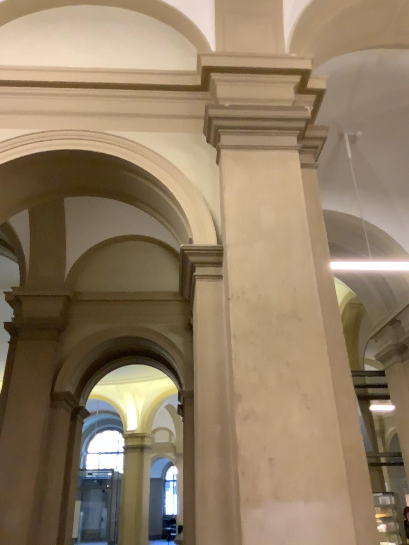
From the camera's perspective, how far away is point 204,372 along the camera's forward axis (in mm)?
2592

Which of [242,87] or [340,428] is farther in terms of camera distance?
[242,87]

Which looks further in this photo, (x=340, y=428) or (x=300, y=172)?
(x=300, y=172)

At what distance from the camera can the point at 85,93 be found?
3.49 meters

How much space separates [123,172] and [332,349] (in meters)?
1.97

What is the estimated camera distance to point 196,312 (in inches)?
110

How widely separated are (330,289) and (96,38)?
2.96 meters

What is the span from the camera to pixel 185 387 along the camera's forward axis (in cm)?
261

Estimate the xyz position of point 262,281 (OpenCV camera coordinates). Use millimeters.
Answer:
(346, 84, 2648)

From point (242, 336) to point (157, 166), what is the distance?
1.47 m

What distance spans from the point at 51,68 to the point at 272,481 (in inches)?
129

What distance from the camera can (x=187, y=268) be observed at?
319 centimetres

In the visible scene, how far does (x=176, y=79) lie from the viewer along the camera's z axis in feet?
11.6

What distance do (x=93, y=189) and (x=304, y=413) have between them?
243 centimetres

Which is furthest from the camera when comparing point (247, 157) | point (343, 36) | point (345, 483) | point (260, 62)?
point (343, 36)

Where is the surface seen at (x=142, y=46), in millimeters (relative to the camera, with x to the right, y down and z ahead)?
(-527, -1906, 3875)

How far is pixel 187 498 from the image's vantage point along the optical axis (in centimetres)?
240

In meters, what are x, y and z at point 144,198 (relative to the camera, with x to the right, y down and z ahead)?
(-0.46, -0.54, 3.52)

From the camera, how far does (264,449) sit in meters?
2.22

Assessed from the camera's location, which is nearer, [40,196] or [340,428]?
[340,428]

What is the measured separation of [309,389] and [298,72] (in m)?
2.45

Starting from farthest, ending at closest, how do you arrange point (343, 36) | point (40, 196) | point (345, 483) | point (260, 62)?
point (343, 36) → point (40, 196) → point (260, 62) → point (345, 483)

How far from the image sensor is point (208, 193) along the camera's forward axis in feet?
10.4
